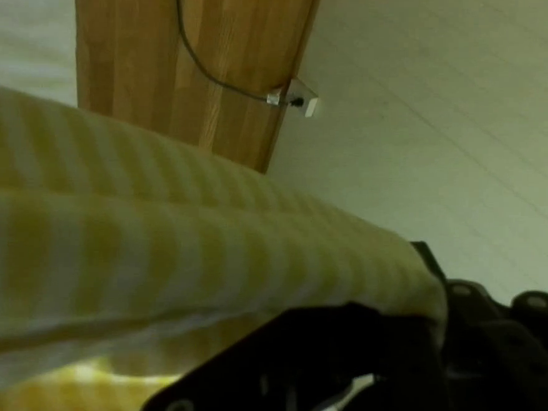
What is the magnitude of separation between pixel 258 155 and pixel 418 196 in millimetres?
735

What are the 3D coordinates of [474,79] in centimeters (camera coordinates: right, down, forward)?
(52.2, -32.9, 115.6)

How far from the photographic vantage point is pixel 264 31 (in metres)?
1.442

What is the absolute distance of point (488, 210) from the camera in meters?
1.238

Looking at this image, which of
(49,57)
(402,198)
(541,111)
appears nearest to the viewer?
(49,57)

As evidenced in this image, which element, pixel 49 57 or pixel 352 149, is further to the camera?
pixel 352 149

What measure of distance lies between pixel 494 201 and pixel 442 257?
0.875ft

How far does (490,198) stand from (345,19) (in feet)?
2.253

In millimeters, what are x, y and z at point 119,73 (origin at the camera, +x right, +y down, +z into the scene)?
(-396, -343, 1247)

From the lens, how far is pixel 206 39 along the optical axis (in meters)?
1.335

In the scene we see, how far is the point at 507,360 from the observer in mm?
86

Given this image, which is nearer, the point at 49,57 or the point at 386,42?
the point at 49,57

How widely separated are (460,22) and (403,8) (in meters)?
0.172

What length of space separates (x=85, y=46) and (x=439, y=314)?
3.978 feet

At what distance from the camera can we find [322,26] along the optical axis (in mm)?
1462

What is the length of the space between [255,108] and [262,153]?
24.5 cm

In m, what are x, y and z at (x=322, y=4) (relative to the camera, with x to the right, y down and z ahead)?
(0.152, -0.628, 1.438)

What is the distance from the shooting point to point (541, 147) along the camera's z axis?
1.080m

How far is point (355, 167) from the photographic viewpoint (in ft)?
5.095

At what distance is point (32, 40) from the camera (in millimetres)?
231

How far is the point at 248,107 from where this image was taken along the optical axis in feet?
5.424

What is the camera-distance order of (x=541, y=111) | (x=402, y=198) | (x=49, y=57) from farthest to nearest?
1. (x=402, y=198)
2. (x=541, y=111)
3. (x=49, y=57)
